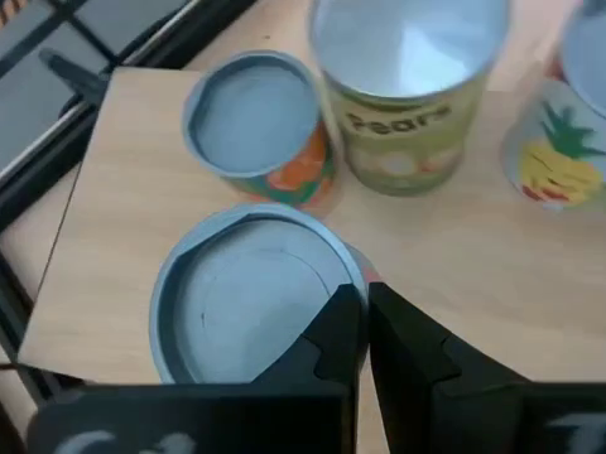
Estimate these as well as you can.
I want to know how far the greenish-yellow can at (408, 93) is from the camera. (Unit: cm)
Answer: The depth is 13 cm.
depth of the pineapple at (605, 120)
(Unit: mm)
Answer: I'd say 129 mm.
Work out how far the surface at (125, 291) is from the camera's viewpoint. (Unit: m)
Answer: It's roughly 0.24 m from the lens.
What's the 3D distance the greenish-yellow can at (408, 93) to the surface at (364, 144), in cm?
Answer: roughly 4 cm
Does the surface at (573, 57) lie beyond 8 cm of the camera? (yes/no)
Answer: yes
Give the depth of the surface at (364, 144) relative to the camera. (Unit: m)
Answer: Looks like 0.17 m.
